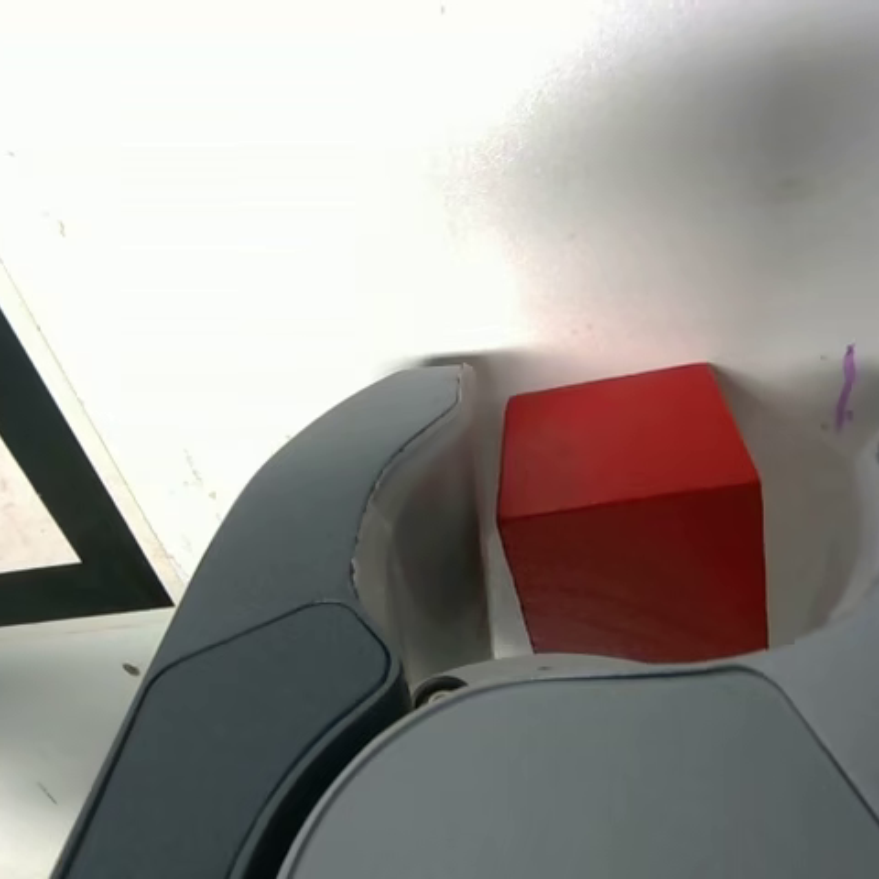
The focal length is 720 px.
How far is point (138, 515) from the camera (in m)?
0.172
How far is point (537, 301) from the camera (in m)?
0.135
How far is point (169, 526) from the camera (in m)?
0.173
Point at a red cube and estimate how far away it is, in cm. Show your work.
Location: (629, 502)
Edge pixels: (504, 546), (760, 501)
Apparent size = √((760 − 504)² + (546 − 501)²) = 260 px
True size ≈ 4.1 cm
Depth = focal length × true size / apparent size = 720 × 4.1 / 260 = 11.4 cm
